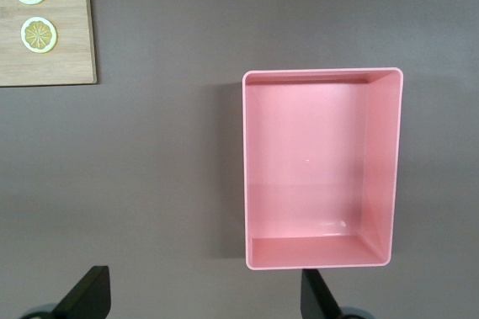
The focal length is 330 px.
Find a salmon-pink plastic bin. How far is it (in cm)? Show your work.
Position in the image: (321, 127)
Endpoints: (244, 170), (396, 167)
Size in the image = √((396 − 244)² + (170 − 167)²) = 152 px
Actual size ≈ 25.3 cm
Depth = focal length × actual size ÷ size in the image = 330 × 25.3 ÷ 152 = 54.9 cm
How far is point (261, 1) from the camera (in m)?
0.56
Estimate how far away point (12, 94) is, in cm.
58.1
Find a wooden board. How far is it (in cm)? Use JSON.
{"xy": [12, 66], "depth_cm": 56.1}
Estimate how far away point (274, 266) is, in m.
0.54
